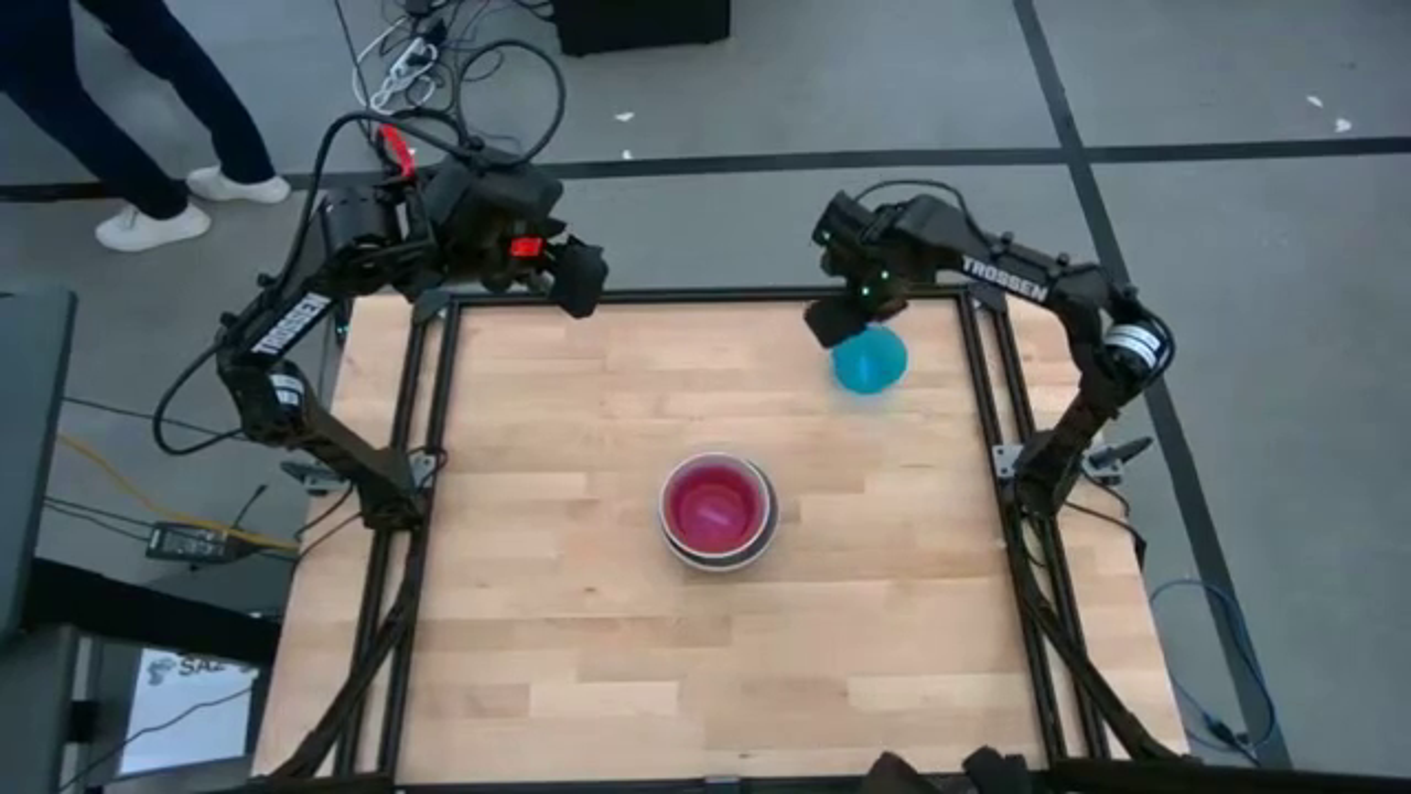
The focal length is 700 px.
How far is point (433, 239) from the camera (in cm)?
54.2
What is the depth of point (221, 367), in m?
0.61
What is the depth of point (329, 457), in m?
0.80
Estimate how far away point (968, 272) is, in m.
0.75
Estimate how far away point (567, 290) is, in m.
0.66
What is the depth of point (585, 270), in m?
0.64
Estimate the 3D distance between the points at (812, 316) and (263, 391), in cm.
61.6
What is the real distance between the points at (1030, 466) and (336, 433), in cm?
84.7
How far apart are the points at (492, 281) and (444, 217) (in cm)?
9.6
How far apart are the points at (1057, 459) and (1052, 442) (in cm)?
3.5
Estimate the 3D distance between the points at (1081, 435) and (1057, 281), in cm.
22.7
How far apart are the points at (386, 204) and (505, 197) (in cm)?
10.5
